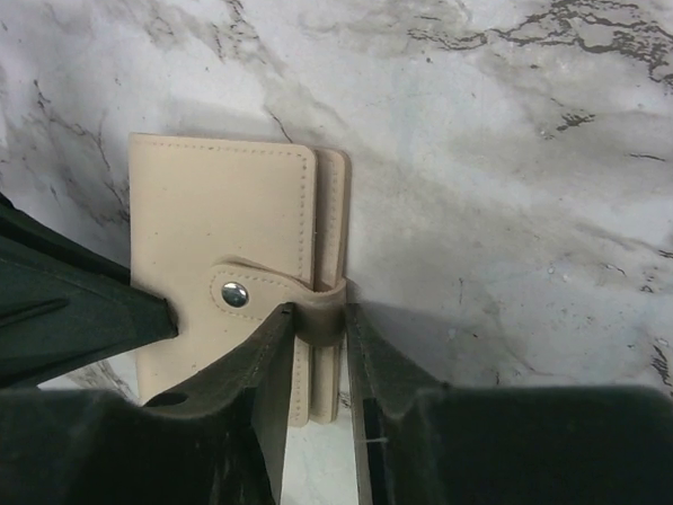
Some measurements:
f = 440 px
[request] How far away does pixel (297,9) sit from the point where this was shot?
[reply] The z-distance from the camera to pixel (297,9) is 13.4 cm.
[request] Could you tell me how far apart pixel (335,472) and pixel (445,346) really are?
[reply] The straight-line distance between pixel (335,472) and pixel (445,346) is 8.1 cm.
[request] Which of pixel (335,472) and pixel (445,346) is the camera farther from?
[reply] Seen from the camera, of pixel (335,472) and pixel (445,346) the further one is pixel (335,472).
[request] Which is closest to the camera between pixel (301,94) and pixel (646,120)?
[reply] Between pixel (301,94) and pixel (646,120), the one that comes first in depth is pixel (646,120).
